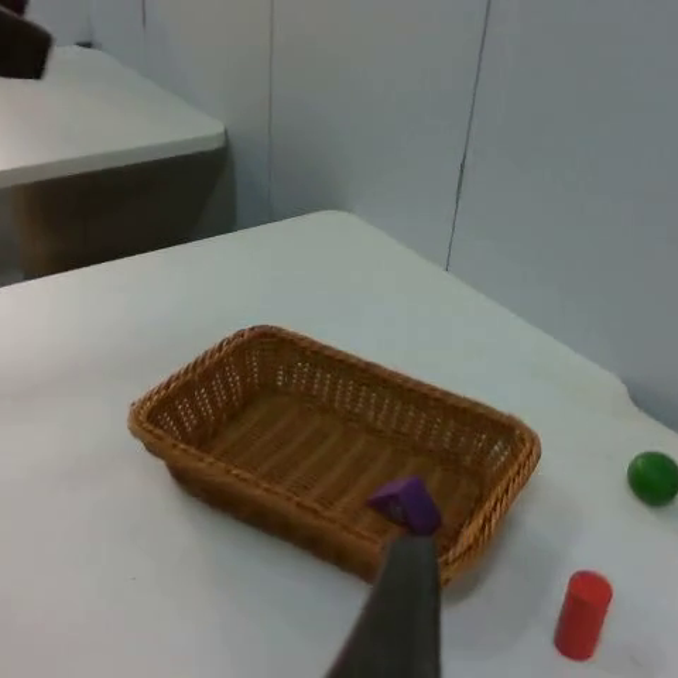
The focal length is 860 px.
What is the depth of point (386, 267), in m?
1.07
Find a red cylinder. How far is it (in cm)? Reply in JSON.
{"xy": [588, 599], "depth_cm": 56.6}
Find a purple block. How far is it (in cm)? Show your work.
Position in the image: (403, 500)
Opposite edges: (384, 485), (441, 523)
Apparent size = √((441 - 384)² + (523 - 485)²) = 69 px
Real size ≈ 5.5 cm
Depth = focal length × real size / apparent size = 860 × 5.5 / 69 = 68.6 cm
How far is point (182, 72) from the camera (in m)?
1.47
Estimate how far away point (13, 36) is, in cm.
38.9
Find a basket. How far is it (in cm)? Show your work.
Position in the image: (280, 427)
Opposite edges: (158, 386), (499, 522)
Apparent size = √((499 - 158)² + (522 - 386)²) = 367 px
Real size ≈ 30.0 cm
Depth = focal length × real size / apparent size = 860 × 30.0 / 367 = 70.3 cm
